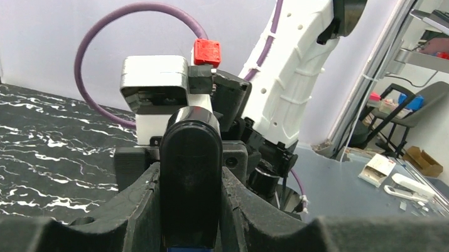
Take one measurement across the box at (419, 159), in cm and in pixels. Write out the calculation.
True span ≈ 34.8 cm
Endpoints: (406, 149), (439, 174)
Span in pixels = √((439 − 406)² + (174 − 149)²) = 41 px
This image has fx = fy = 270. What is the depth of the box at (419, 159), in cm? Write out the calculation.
Depth = focal length × true span ÷ span in pixels = 270 × 34.8 ÷ 41 = 229.2 cm
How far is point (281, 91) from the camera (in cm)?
34.1
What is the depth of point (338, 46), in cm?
69.8
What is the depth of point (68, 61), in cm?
78.7
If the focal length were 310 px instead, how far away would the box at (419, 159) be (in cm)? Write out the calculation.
Depth = focal length × true span ÷ span in pixels = 310 × 34.8 ÷ 41 = 263.1 cm
